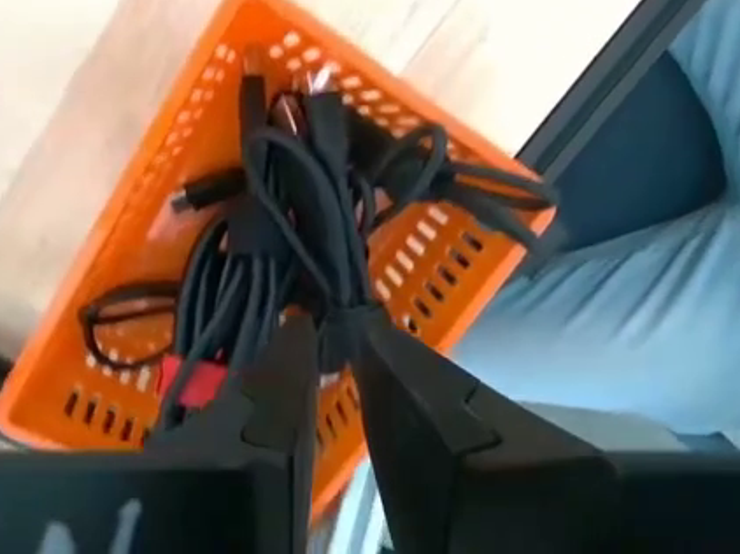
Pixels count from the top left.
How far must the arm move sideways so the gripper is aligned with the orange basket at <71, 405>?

Roughly 8.6 centimeters left.

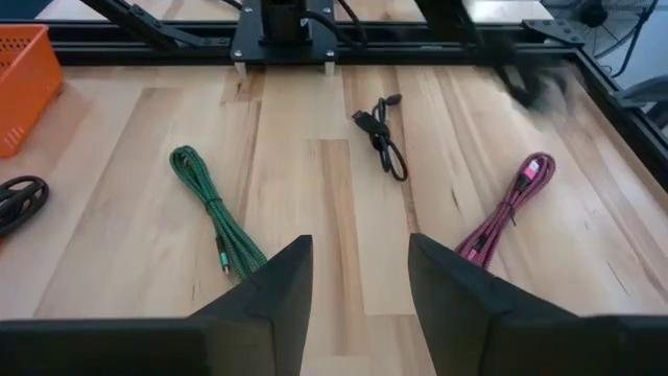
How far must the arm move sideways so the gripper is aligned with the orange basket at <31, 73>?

Roughly 31.2 centimeters left.

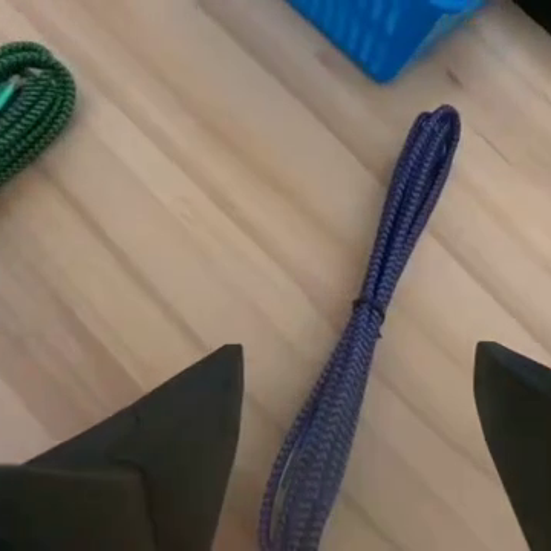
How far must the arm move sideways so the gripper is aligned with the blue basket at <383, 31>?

Roughly 1.5 centimeters right.

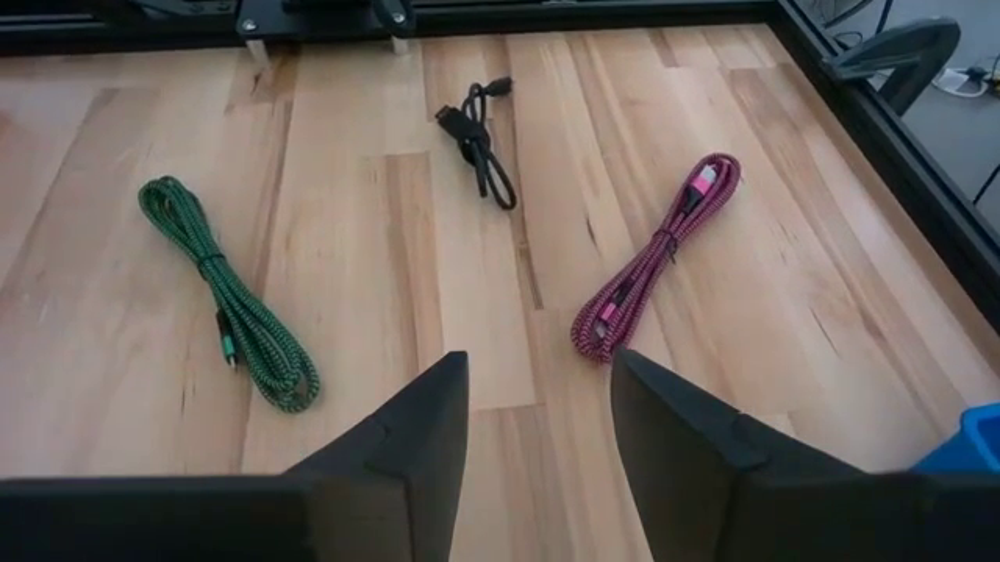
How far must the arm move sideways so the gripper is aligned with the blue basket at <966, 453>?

Roughly 15.9 centimeters right.

